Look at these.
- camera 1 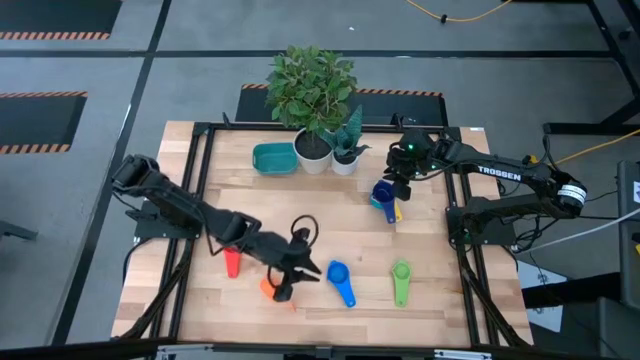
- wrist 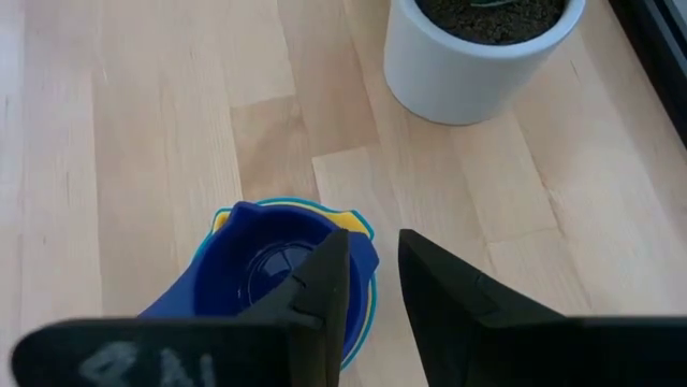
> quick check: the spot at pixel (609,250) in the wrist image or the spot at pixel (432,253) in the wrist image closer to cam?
the spot at pixel (432,253) in the wrist image
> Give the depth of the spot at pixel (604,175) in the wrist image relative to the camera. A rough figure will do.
227 millimetres
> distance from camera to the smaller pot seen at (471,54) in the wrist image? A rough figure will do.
168 millimetres
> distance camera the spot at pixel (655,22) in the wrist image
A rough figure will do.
239 millimetres
